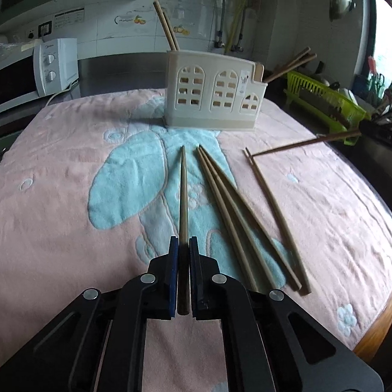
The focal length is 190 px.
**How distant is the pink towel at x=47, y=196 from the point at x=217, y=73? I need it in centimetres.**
~31 cm

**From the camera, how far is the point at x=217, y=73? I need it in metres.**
~0.26 m

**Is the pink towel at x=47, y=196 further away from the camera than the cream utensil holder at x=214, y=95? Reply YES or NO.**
NO

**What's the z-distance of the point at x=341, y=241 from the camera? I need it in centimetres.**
~20 cm

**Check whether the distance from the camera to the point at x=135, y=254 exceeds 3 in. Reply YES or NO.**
YES

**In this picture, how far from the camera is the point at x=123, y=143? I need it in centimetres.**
~27 cm

